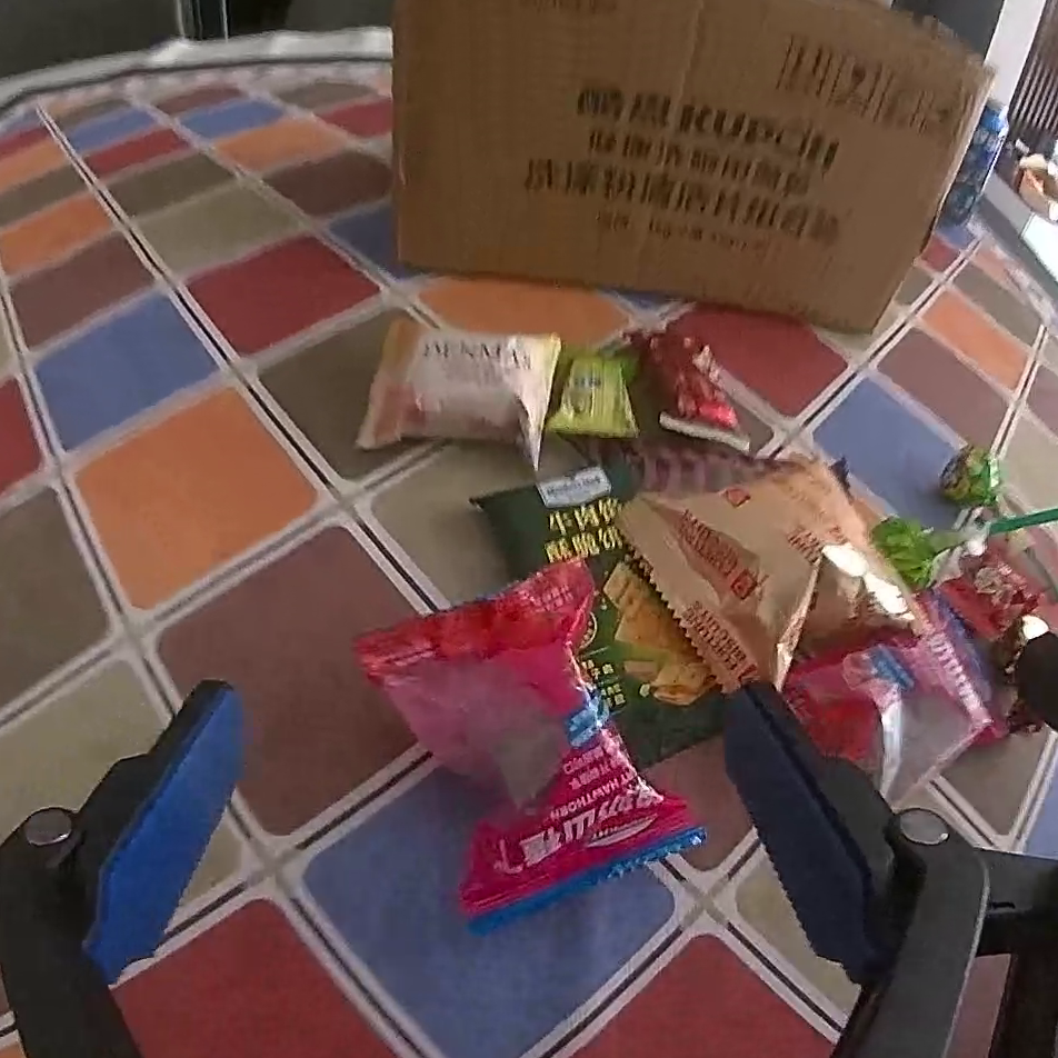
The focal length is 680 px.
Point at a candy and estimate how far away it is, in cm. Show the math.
Position in the image: (440, 383)
Endpoints: (373, 382), (547, 403)
Span in pixels = sqrt((547 - 373)^2 + (403 - 382)^2) = 175 px
Actual span: about 5.8 cm
Distance = focal length * actual span / span in pixels = 680 * 5.8 / 175 = 22.5 cm
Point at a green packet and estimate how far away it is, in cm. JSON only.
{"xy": [638, 659], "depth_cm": 16.9}
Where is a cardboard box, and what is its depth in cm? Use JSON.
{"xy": [614, 107], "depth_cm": 21.3}
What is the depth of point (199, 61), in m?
0.51
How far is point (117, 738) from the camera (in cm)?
15.5
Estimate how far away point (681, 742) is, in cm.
16.5
